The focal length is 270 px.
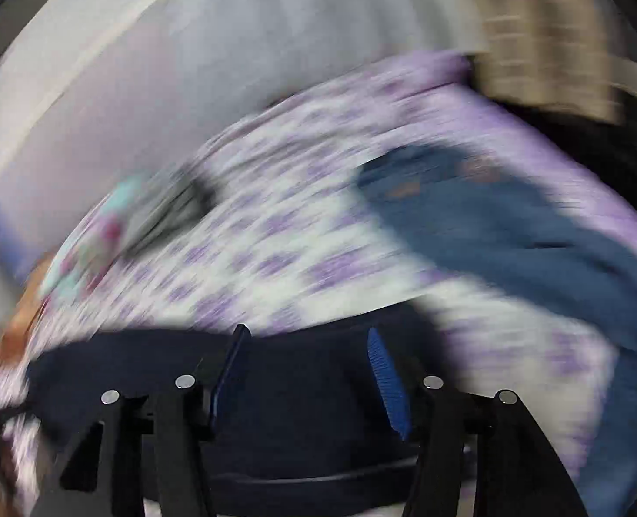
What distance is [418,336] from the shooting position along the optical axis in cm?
20.1

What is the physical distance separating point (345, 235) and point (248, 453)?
26.6cm

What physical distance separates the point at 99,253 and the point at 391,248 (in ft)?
2.204

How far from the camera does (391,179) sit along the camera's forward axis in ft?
1.144

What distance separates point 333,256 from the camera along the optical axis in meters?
0.316

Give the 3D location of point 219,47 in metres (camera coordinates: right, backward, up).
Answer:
(-0.260, -0.518, 0.573)

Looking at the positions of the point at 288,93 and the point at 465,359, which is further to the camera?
the point at 288,93

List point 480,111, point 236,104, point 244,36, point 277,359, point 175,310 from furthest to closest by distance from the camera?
point 236,104
point 244,36
point 480,111
point 175,310
point 277,359

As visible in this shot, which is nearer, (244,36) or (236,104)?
(244,36)

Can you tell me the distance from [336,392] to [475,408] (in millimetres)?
133

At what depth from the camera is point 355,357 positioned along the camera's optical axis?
19.8cm

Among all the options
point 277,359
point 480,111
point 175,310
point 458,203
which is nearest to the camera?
point 277,359

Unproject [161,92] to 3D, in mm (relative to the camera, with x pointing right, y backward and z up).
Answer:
(-469, -593, 508)

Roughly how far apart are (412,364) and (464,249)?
0.640 ft

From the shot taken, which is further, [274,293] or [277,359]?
[274,293]

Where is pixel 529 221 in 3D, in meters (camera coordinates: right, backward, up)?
(0.201, -0.194, 0.036)

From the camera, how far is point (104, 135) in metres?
0.622

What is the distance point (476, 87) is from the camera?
1.559ft

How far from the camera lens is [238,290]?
0.328 meters

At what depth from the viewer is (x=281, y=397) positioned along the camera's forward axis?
0.190 m

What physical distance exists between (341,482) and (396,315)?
144 millimetres

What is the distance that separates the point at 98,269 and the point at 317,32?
0.825 metres

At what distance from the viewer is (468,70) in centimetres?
46.3
